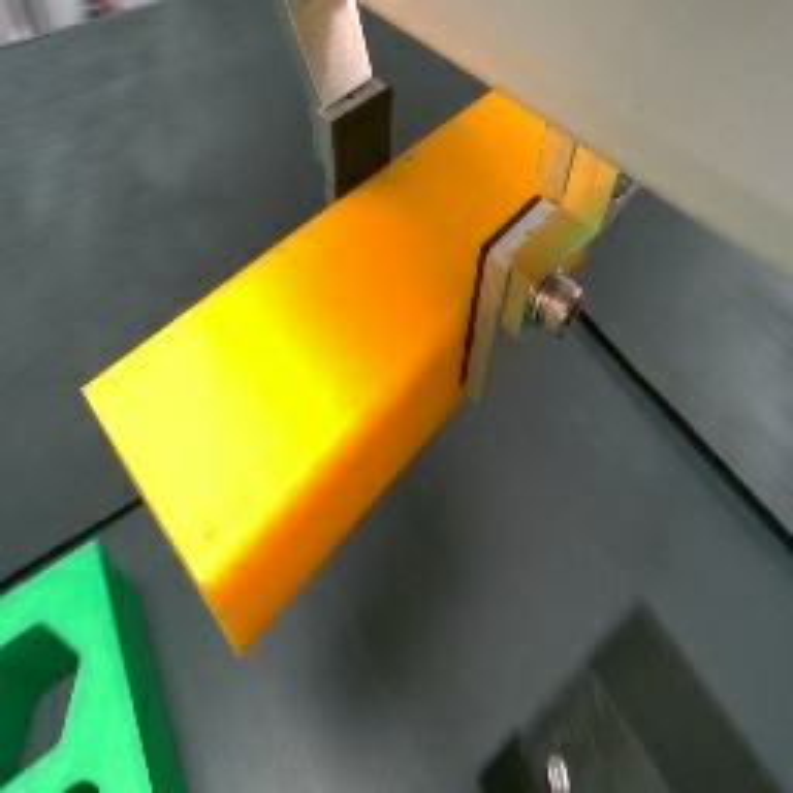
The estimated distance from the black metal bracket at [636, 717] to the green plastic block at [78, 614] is 28 cm.
